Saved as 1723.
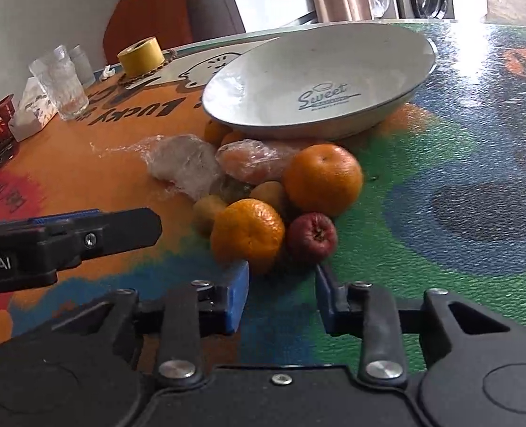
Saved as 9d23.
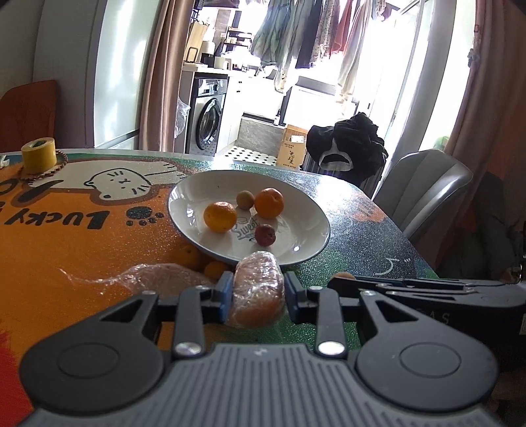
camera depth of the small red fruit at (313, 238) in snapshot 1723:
17.0 cm
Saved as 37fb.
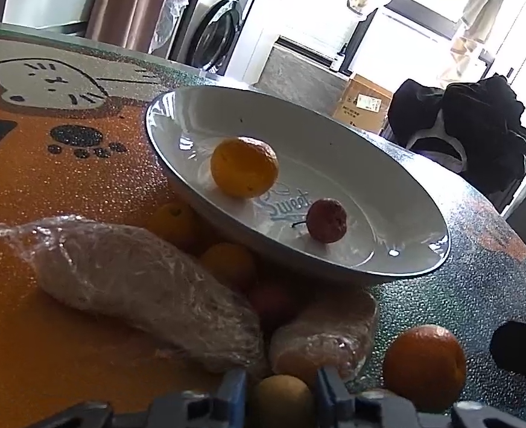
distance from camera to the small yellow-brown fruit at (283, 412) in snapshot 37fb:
12.7 cm
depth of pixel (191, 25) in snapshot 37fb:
158.5 cm
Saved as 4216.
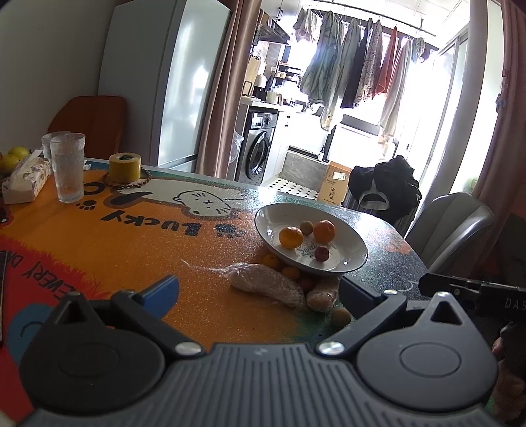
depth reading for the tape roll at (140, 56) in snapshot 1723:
55.9 cm
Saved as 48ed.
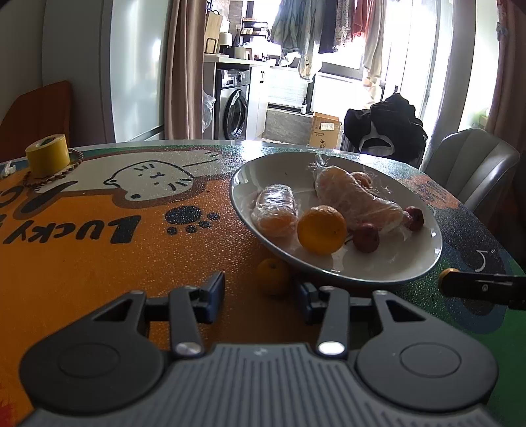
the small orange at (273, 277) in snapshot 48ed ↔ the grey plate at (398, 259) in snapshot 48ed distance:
11.7 cm
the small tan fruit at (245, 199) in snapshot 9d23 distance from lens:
34.4 cm
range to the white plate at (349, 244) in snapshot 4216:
42.9 cm
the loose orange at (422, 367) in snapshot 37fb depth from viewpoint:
17.5 cm
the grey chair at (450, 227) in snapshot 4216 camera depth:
88.1 cm
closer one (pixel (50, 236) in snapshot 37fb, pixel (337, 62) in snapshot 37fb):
pixel (50, 236) in snapshot 37fb
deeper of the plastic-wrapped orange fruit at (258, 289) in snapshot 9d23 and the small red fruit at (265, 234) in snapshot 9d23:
the small red fruit
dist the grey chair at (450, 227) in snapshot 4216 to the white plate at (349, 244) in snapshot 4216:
86.1 cm
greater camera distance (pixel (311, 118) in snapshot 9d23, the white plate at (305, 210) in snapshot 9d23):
pixel (311, 118) in snapshot 9d23
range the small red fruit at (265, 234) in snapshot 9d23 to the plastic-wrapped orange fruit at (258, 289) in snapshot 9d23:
16.0 cm
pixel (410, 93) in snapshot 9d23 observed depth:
111.7 cm
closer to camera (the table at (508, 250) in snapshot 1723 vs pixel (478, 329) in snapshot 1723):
pixel (478, 329) in snapshot 1723
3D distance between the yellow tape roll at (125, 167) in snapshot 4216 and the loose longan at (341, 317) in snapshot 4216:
51.0 cm
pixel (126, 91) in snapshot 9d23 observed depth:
85.6 cm
